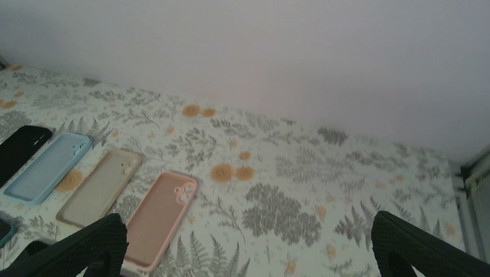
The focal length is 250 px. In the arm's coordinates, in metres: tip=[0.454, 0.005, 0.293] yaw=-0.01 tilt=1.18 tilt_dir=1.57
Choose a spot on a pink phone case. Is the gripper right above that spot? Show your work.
Pink phone case: pixel (153, 222)
Spot straight below the gripper: below the image
Error right in the image ≈ -0.160 m
Error up in the image ≈ 0.124 m
Image right, in the arm's axes = (cos(yaw), sin(yaw)) = (cos(-0.01), sin(-0.01)) = (1.000, -0.010)
Image up, in the arm's axes = (-sin(yaw), cos(yaw)) = (0.010, 1.000)
Move = error right * image right + error up * image up = -0.160 * (1.000, -0.010) + 0.124 * (0.010, 1.000) = (-0.159, 0.126) m
Goal = tip + move = (0.454, 0.005) + (-0.159, 0.126) = (0.295, 0.131) m
Distance to move = sqrt((-0.159)^2 + 0.126^2) = 0.203 m
Lined up (within 0.02 m)? 0.203 >= 0.02, so no
